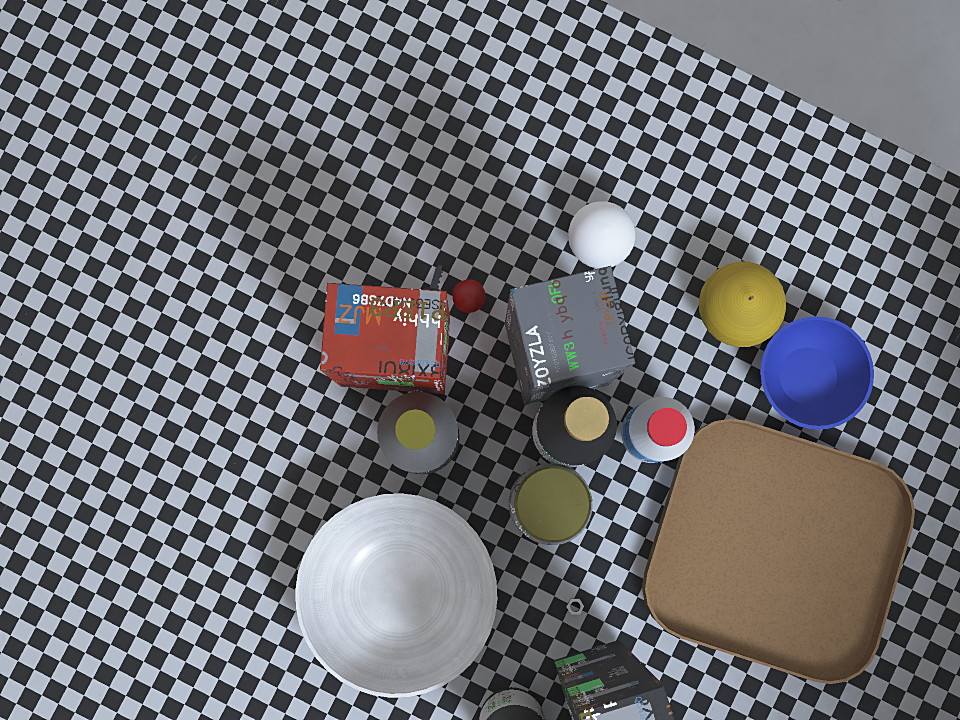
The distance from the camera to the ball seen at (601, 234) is 115.2 cm.
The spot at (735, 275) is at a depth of 114.5 cm.
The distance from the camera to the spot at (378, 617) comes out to 117.3 cm.
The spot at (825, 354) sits 119.6 cm from the camera.
